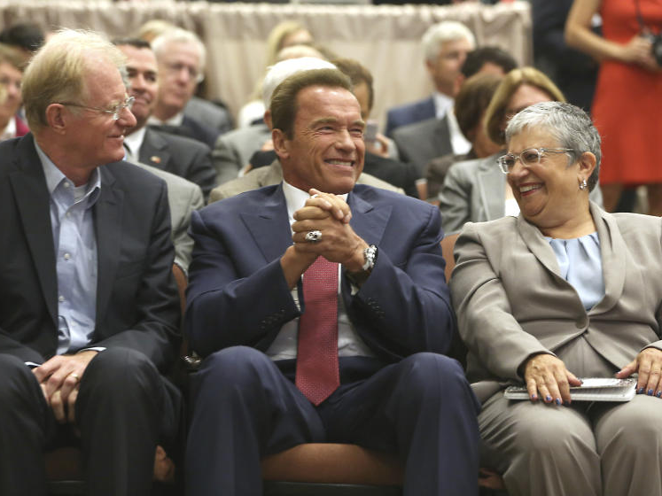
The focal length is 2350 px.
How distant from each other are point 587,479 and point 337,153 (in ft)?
4.01

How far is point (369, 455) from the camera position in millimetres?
5399

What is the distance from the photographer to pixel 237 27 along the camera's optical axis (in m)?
13.3

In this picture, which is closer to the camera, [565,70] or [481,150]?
[481,150]

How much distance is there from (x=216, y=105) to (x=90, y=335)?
6.85 m

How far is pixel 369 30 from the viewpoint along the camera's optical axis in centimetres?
1326

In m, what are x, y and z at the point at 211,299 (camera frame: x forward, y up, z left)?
(5.64, -0.12, 0.29)

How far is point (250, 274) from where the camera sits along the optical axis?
586 centimetres

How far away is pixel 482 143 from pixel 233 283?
295cm

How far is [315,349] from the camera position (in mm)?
5742

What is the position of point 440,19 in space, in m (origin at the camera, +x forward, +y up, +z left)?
(13.37, 1.30, -0.63)

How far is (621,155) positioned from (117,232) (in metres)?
5.43

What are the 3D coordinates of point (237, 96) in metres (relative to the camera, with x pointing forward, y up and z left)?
(13.29, 0.86, 0.53)

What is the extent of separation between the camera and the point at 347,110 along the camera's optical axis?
6.12 meters

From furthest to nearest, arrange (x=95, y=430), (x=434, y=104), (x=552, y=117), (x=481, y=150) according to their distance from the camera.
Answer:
(x=434, y=104)
(x=481, y=150)
(x=552, y=117)
(x=95, y=430)

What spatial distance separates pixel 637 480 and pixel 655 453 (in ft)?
0.24

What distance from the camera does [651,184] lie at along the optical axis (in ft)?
37.3

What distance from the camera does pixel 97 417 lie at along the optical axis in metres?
5.22

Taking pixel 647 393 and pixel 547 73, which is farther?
pixel 547 73

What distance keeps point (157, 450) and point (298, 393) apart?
14.2 inches

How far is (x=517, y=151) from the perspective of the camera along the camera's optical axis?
242 inches

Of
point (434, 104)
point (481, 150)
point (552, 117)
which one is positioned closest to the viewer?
point (552, 117)

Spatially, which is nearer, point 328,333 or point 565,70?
point 328,333
